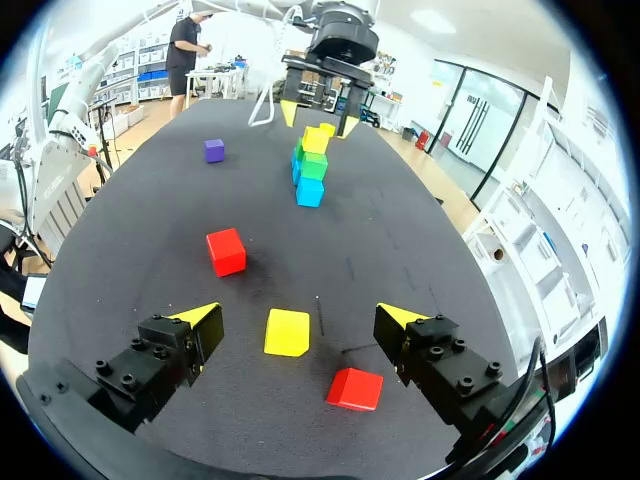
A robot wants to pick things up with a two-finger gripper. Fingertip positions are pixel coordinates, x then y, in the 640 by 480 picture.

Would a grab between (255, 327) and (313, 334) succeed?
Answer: Yes

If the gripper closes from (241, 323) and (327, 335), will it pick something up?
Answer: Yes

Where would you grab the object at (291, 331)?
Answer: [[253, 333], [314, 340]]

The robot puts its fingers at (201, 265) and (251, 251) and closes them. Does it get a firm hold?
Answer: Yes

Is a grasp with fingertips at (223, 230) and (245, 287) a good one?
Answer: Yes

